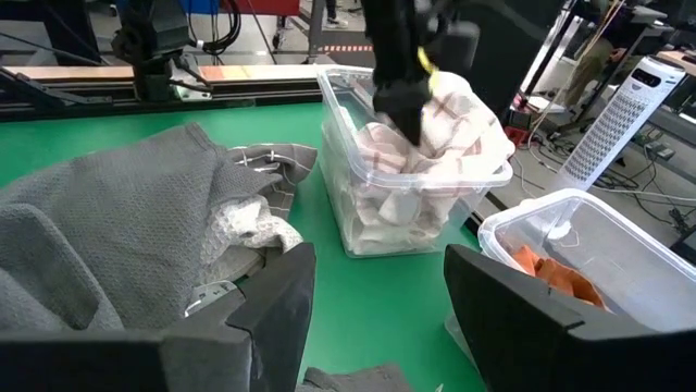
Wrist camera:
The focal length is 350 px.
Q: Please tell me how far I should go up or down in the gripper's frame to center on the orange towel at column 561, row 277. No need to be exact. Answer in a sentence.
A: Measured in the wrist cam image, the orange towel at column 561, row 277's vertical distance from the end effector's aim line is 6 in down.
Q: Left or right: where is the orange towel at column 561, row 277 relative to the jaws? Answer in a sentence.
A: Compared with the jaws, the orange towel at column 561, row 277 is off to the right.
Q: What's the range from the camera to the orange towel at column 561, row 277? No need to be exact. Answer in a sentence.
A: The picture puts the orange towel at column 561, row 277 at a depth of 15 in.
